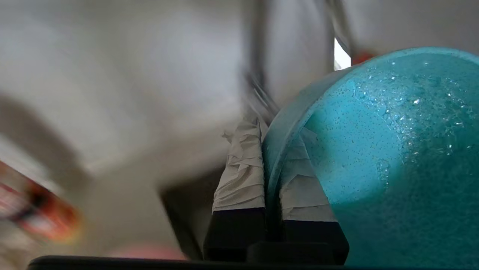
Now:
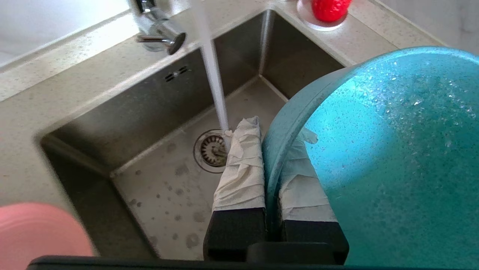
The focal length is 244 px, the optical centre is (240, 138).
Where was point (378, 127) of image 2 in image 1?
moved
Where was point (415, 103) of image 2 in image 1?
moved
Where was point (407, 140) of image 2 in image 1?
moved
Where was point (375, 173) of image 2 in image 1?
moved
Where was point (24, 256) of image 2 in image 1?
out of view
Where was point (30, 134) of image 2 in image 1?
[153, 179]
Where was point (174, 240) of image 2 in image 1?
out of view
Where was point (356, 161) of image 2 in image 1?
moved
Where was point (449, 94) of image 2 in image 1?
moved
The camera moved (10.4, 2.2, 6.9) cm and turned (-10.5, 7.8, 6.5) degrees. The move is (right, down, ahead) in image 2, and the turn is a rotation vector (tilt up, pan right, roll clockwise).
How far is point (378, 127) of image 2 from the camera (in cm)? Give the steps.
Same point in image 1: it moved, so can't triangulate
Depth: about 14.4 cm
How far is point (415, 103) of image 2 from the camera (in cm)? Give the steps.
Same point in image 1: it moved, so can't triangulate
Depth: about 13.1 cm
